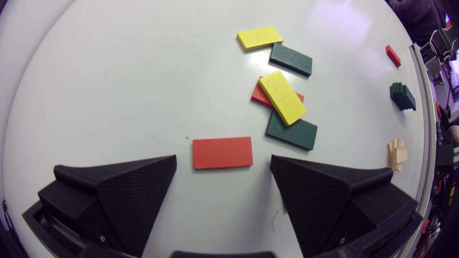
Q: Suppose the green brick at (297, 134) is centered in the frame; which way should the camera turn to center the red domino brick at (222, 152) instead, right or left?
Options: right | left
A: left
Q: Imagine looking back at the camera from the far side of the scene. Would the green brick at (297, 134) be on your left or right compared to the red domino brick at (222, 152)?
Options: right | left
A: left
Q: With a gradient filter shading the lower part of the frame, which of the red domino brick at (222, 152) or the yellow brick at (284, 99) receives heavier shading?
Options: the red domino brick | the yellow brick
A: the red domino brick
